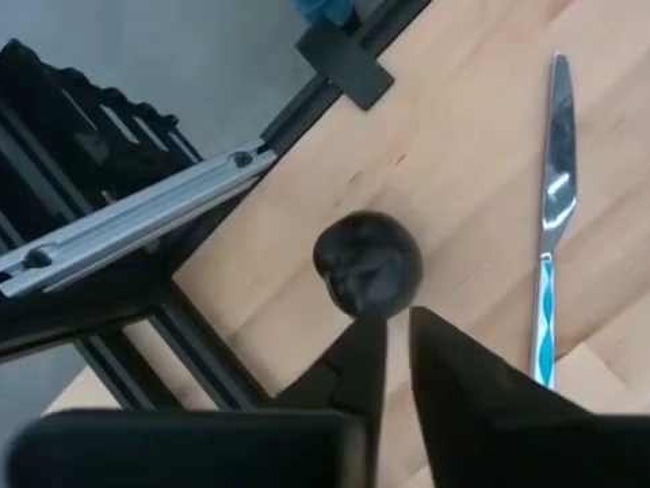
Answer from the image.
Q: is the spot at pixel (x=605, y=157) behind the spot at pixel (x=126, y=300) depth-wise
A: No
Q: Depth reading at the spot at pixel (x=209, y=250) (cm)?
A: ~28.6 centimetres
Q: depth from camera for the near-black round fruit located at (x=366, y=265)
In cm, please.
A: ~20.6 centimetres
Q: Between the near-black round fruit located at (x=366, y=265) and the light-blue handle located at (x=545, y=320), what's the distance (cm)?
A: ~10.5 centimetres
